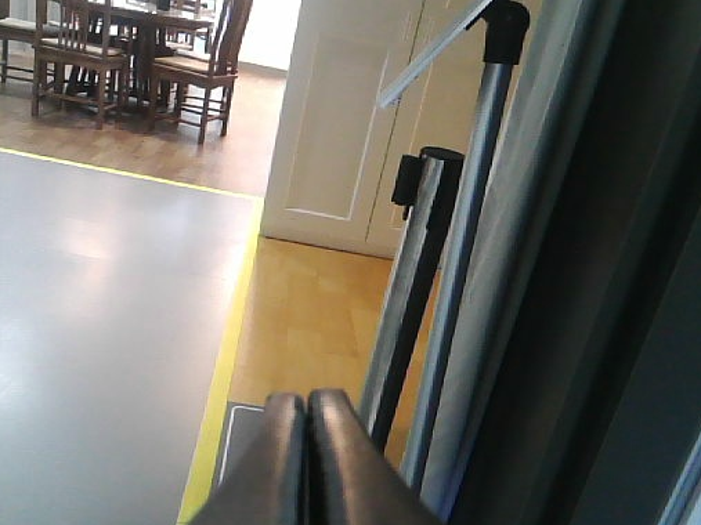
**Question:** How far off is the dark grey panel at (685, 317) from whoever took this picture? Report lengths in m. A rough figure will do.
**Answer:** 0.29 meters

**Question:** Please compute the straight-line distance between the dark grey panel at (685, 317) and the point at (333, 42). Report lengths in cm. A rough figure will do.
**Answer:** 251 centimeters

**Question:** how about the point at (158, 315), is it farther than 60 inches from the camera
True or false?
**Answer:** true

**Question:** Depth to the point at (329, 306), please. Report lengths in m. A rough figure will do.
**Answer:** 2.39 meters

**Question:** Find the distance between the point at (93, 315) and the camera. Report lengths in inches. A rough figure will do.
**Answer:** 81 inches

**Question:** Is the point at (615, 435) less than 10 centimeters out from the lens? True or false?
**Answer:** false

